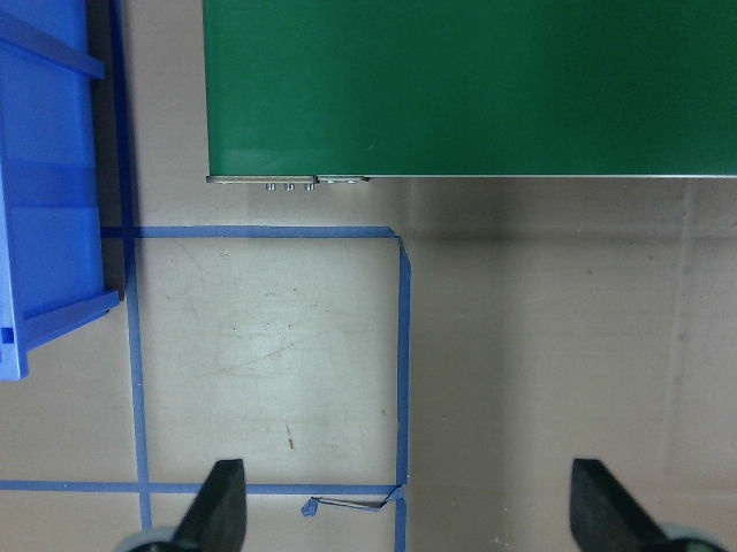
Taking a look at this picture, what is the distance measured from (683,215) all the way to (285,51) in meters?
0.354

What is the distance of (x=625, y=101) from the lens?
375 millimetres

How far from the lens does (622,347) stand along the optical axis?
0.474m

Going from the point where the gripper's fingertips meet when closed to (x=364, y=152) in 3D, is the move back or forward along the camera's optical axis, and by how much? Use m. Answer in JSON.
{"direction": "forward", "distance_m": 0.222}

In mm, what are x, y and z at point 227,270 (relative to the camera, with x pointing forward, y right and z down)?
(467, -126, -6)

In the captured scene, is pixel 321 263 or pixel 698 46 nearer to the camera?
pixel 698 46

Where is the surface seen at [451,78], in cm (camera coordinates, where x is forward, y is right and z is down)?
(37.5, 5.6, -14.0)

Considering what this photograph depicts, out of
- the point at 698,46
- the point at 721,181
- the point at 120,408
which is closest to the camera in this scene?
the point at 698,46

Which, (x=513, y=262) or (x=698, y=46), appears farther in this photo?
(x=513, y=262)

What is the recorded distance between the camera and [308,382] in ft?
1.581

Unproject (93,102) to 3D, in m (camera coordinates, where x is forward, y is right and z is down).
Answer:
(0.446, -0.233, -0.147)

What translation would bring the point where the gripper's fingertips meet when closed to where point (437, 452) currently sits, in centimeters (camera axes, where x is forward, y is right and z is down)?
(33.1, 4.8, 10.3)

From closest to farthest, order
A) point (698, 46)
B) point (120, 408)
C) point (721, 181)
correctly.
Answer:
point (698, 46) → point (721, 181) → point (120, 408)

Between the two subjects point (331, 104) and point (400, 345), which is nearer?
point (331, 104)

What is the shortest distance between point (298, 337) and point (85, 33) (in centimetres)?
30.5

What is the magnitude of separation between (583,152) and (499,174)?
0.201 ft

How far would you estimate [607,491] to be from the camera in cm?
12.5

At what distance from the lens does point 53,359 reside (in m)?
0.480

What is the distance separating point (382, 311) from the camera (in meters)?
0.471

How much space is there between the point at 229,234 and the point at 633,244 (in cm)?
34.9

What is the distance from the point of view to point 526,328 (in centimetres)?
47.2

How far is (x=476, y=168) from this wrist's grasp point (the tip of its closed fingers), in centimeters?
26.7

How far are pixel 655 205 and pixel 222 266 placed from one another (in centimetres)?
37.6

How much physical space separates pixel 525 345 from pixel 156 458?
35.3 cm

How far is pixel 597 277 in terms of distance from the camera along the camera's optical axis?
1.525 feet

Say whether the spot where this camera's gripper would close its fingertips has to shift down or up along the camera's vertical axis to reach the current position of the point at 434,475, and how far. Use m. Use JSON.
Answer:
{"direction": "down", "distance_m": 0.125}

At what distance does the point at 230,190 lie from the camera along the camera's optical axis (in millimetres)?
456
